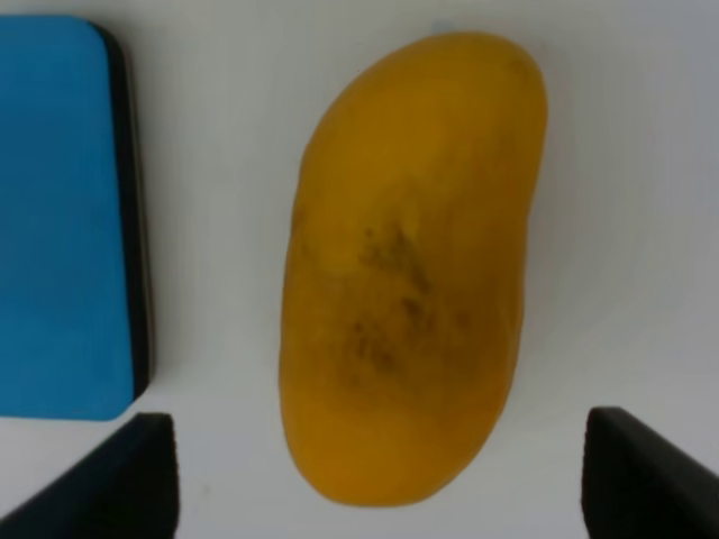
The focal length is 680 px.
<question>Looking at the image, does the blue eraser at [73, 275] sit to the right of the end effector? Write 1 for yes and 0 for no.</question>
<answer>0</answer>
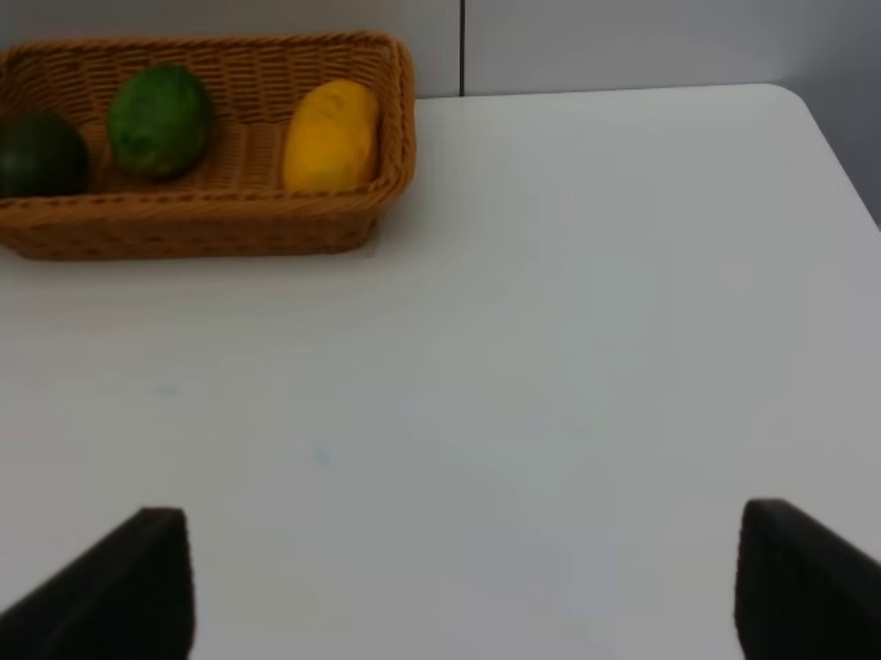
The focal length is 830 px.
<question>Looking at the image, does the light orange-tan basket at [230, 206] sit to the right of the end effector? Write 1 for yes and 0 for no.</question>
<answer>0</answer>
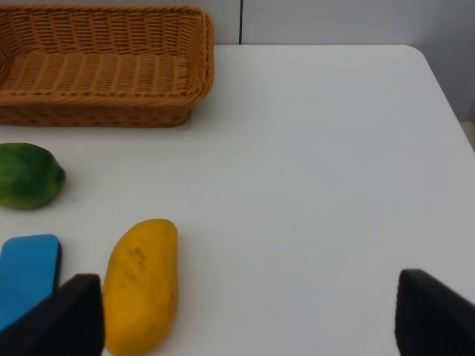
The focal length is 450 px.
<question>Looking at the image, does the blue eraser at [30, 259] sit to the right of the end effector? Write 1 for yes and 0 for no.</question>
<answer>0</answer>
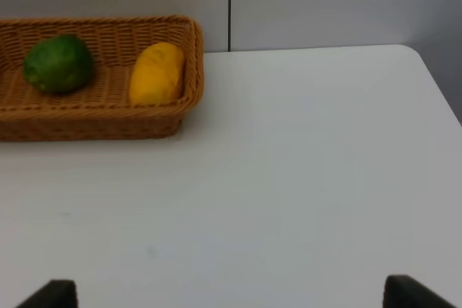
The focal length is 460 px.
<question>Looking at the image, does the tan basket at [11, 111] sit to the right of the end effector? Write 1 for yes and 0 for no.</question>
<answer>0</answer>
